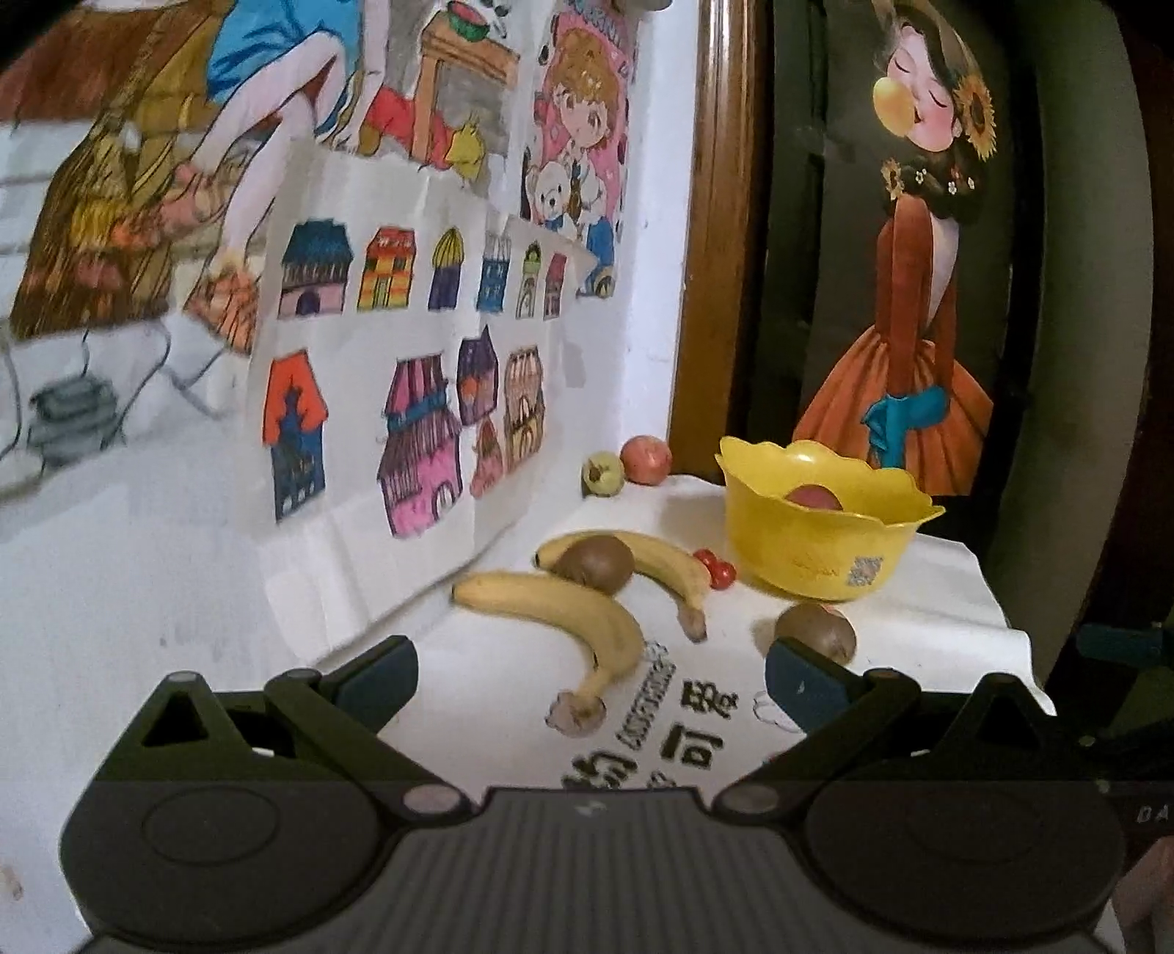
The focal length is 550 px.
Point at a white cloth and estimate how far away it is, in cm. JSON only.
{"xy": [947, 588], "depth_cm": 48.6}
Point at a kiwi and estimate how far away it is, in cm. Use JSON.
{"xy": [595, 562], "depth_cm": 41.4}
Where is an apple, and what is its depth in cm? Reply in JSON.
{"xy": [646, 459], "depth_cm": 68.3}
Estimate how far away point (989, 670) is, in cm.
34.8
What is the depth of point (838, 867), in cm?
4.3
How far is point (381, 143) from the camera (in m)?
0.23
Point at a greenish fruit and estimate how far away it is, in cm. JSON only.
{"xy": [604, 474], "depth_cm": 63.2}
